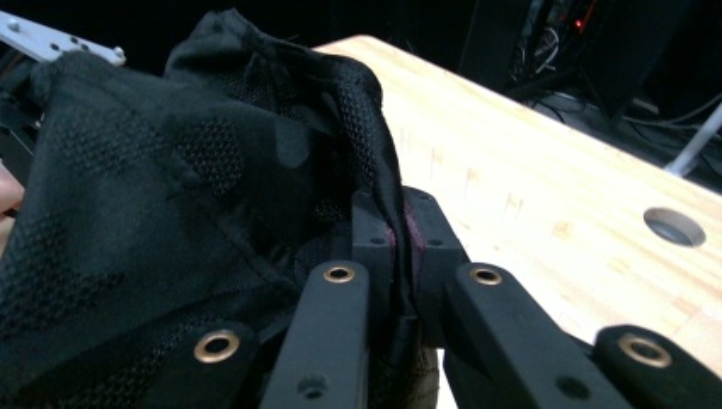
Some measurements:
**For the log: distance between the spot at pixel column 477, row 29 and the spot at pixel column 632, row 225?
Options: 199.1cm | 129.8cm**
129.8cm

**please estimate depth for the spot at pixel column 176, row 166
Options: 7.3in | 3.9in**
3.9in

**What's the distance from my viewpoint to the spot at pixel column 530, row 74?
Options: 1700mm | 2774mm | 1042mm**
1700mm

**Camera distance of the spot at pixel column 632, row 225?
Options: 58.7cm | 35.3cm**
35.3cm

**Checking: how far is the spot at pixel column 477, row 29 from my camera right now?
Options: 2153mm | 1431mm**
1431mm

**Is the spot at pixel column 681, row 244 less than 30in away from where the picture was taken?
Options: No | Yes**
Yes

